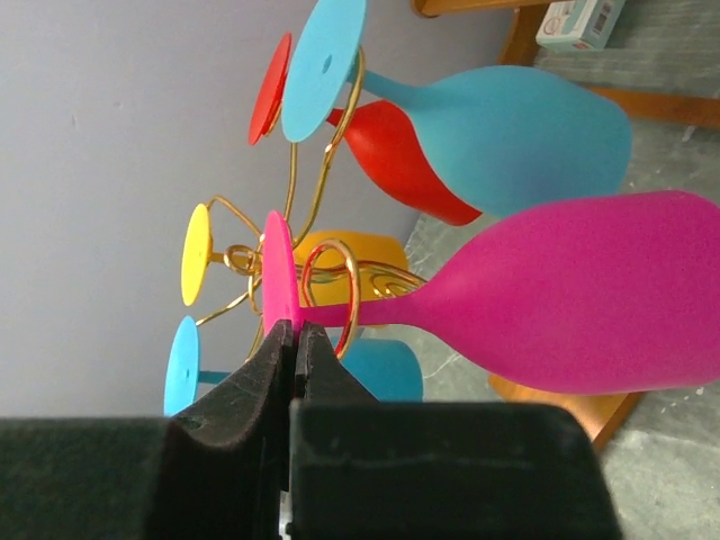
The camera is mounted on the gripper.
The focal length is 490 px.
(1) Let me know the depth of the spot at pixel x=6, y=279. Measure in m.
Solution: 0.552 meters
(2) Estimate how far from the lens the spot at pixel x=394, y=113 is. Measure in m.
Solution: 0.329 meters
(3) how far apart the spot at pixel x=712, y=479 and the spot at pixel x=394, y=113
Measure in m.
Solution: 0.339 meters
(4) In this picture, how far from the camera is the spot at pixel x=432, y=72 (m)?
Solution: 0.620 meters
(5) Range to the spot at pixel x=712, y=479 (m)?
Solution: 0.361 meters
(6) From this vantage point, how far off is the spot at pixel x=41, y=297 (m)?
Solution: 0.579 meters
